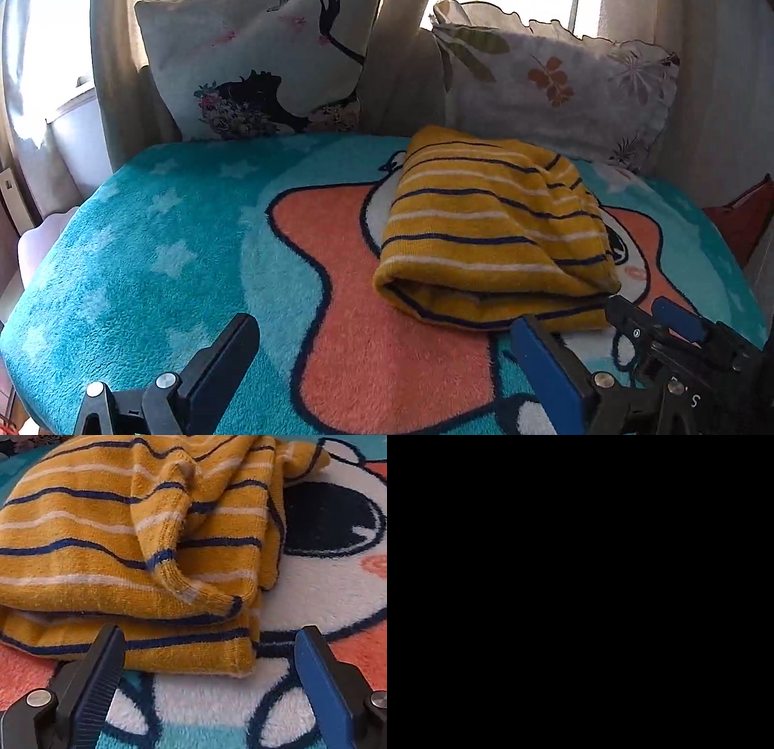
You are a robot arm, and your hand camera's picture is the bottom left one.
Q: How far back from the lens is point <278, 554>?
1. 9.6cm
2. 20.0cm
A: 2
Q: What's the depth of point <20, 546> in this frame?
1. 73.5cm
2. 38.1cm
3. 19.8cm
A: 3
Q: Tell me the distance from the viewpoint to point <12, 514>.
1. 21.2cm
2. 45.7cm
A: 1
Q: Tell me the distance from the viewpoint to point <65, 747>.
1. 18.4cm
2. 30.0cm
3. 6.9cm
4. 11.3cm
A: 3
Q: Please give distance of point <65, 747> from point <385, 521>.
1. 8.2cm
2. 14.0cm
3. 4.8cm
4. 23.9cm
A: 4
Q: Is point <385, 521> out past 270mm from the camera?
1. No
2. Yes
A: 1
